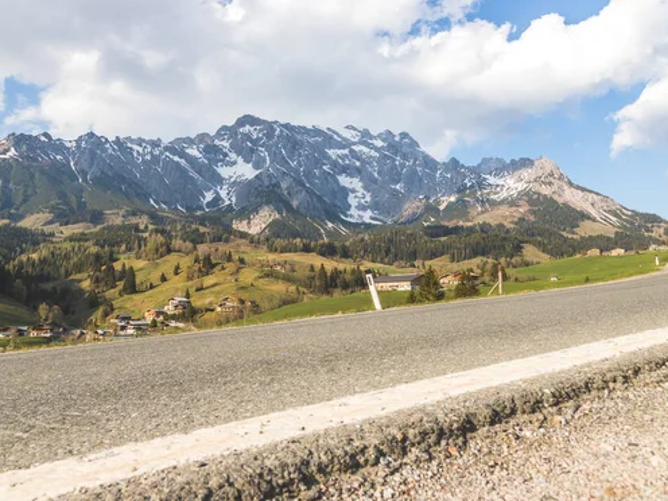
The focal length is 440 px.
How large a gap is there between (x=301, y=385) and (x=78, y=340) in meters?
15.4

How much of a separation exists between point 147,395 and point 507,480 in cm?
545

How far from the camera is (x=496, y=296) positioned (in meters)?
29.0

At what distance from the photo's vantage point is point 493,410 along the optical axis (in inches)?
223

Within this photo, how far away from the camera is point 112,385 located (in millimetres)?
7988

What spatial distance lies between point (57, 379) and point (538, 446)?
29.1 feet

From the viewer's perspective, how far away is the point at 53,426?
5581mm

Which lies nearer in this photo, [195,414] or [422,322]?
[195,414]

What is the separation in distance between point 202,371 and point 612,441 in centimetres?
701

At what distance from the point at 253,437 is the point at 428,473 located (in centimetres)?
186

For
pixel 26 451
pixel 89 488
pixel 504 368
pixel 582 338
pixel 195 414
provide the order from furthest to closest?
pixel 582 338 → pixel 504 368 → pixel 195 414 → pixel 26 451 → pixel 89 488

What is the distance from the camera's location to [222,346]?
41.6 ft

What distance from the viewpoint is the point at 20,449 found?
4.78m

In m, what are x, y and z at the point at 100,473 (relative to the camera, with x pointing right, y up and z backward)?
(-2.12, -2.03, -3.93)

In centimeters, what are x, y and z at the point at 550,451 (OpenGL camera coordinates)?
(234, -219, -488)

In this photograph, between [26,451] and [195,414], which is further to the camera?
[195,414]

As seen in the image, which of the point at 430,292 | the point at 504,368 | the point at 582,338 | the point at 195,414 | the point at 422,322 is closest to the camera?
the point at 195,414

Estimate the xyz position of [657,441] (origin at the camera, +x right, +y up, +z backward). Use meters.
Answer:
(3.66, -2.16, -5.13)

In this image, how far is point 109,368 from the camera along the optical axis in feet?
32.6

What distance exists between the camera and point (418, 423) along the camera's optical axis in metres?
5.10

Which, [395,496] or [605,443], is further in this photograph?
[605,443]

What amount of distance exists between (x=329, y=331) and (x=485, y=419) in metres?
9.41

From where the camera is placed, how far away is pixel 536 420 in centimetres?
565
